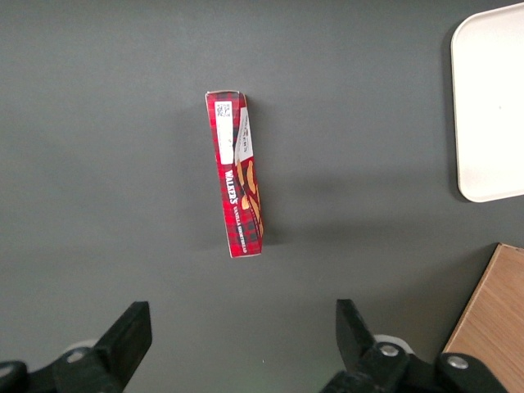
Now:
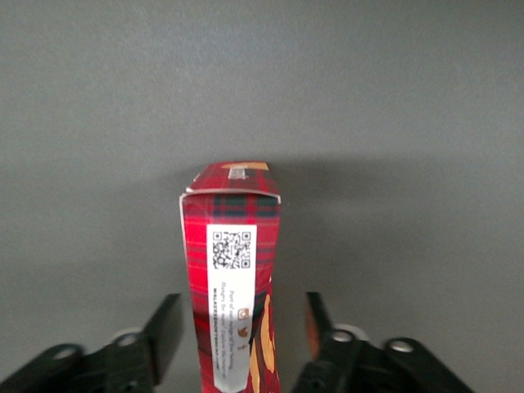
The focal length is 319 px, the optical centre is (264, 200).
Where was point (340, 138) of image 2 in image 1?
[277, 78]
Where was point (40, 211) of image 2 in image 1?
[141, 125]
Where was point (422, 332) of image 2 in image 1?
[333, 179]
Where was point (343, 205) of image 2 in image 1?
[283, 111]
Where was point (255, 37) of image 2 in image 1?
[233, 34]
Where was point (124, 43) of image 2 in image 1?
[175, 43]
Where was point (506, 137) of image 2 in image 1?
[361, 71]
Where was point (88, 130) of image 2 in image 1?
[161, 84]
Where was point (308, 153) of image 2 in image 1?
[263, 87]
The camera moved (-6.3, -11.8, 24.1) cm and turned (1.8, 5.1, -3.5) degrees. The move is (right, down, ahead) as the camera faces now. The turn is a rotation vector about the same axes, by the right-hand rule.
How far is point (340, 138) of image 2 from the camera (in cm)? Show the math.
Same point in image 1: (277, 78)
Lens distortion: small
With the camera's turn undone = (277, 78) rotated by (-1.8, -5.1, 3.5) degrees = (256, 90)
Parallax in x = 256 - 340 = -84 px
Pixels from centre = 256 - 264 = -8 px
Depth = (focal length * move right - pixels from centre * move ahead) / parallax = (319 * (-6.3) - (-8) * 24.1) / (-84) = (-2009.7 - (-192.8)) / (-84) = -1816.9 / (-84) = 21.6 cm
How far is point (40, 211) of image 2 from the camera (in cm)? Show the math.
Same point in image 1: (141, 125)
Lens distortion: small
With the camera's turn undone = (141, 125) rotated by (-1.8, -5.1, 3.5) degrees = (113, 124)
Parallax in y = 124 - 211 = -87 px
Pixels from centre = 124 - 200 = -76 px
Depth = (focal length * move down - pixels from centre * move ahead) / parallax = (319 * (-11.8) - (-76) * 24.1) / (-87) = (-3764.2 - (-1831.6)) / (-87) = -1932.6 / (-87) = 22.2 cm
